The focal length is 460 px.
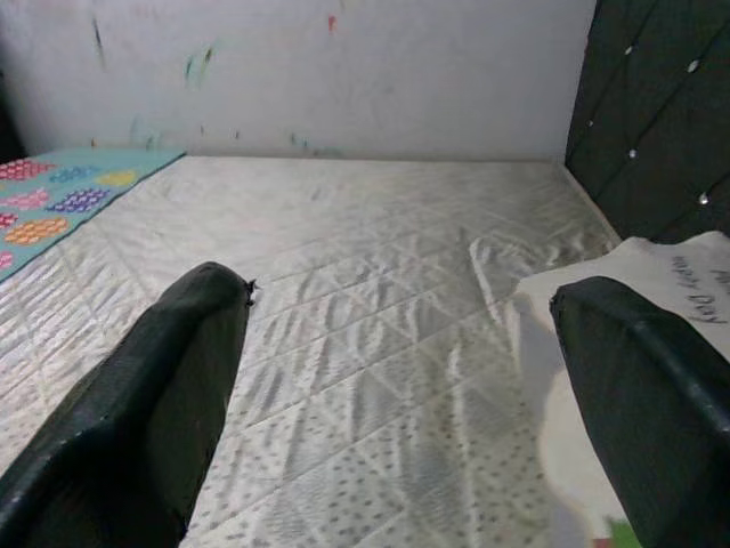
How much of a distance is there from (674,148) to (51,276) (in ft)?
3.823

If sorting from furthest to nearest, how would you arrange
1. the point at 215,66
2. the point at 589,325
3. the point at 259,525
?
1. the point at 215,66
2. the point at 259,525
3. the point at 589,325

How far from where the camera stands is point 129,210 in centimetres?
116.3

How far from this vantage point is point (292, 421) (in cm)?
59.6

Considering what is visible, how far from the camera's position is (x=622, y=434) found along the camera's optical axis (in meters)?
0.079

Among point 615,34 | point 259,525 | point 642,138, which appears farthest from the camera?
point 615,34

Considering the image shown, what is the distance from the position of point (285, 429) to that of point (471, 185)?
0.883 meters

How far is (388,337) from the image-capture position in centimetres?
73.7

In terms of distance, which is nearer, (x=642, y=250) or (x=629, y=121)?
(x=642, y=250)

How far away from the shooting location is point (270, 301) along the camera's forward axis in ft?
2.682

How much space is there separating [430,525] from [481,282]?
0.477 meters

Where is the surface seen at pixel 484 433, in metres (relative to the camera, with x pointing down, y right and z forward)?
(0.201, 0.148, 0.583)

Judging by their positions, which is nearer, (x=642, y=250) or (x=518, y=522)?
(x=518, y=522)

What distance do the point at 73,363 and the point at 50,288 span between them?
0.260m

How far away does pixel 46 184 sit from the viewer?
1.309 metres

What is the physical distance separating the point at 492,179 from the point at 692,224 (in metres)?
0.588

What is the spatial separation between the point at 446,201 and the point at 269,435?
2.539ft

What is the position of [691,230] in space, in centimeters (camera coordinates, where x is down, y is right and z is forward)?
(-6.6, 52.2, 74.8)

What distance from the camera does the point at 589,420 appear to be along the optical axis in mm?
92

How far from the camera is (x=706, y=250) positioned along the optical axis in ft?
2.019

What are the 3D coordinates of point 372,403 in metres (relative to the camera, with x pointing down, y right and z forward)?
(0.175, 0.010, 0.622)

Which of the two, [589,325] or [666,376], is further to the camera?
[589,325]

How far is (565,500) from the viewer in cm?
42.5
